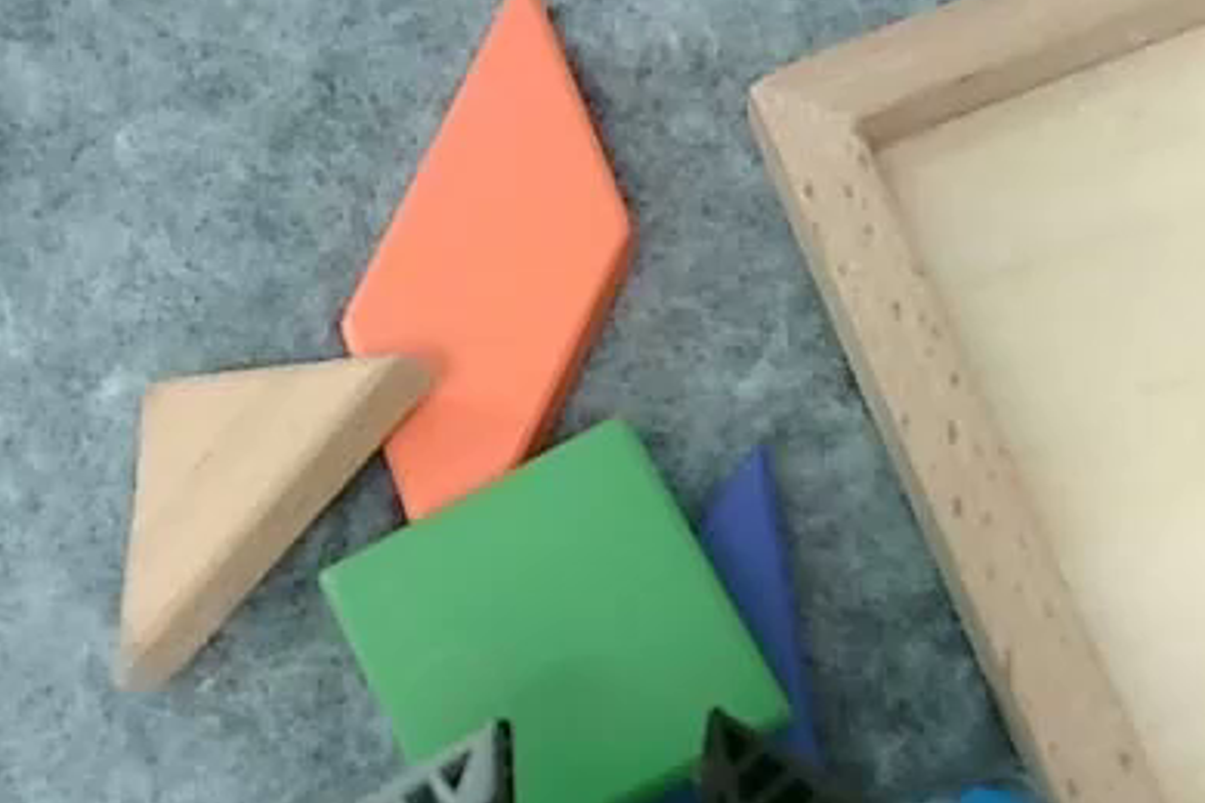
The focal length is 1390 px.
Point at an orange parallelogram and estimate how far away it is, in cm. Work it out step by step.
Position in the image: (502, 251)
Endpoints: (392, 479), (586, 100)
Size in pixels = √((586 - 392)² + (479 - 100)²) = 426 px
True size ≈ 5.0 cm
Distance = focal length · true size / size in pixels = 1390 · 5.0 / 426 = 16.3 cm
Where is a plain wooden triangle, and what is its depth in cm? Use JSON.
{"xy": [248, 486], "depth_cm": 15.3}
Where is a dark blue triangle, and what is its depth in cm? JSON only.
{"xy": [749, 548], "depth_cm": 14.7}
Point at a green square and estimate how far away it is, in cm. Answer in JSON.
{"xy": [548, 622], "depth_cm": 13.7}
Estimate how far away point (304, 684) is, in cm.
15.6
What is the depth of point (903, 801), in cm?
14.9
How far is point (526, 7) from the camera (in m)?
0.165
